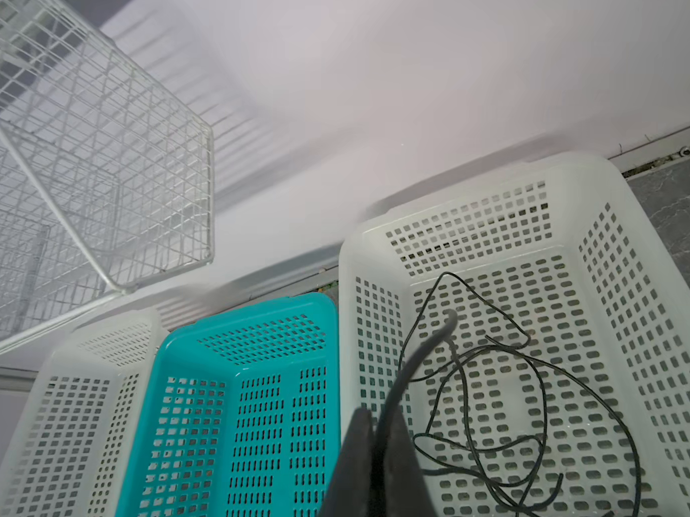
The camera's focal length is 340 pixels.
Checking: how far is point (x=430, y=447) from my camera right now? -> ~34.3 centimeters
Who's closer to the camera, point (x=393, y=293) or point (x=604, y=469)? -> point (x=604, y=469)
Find the depth of point (x=531, y=257). -> ~35.7 centimeters
What's the spatial distance between point (x=531, y=257) and point (x=430, y=447)? -> ~21.4 centimeters
How far back from the lens is point (x=340, y=146)? -> ~33.7 centimeters
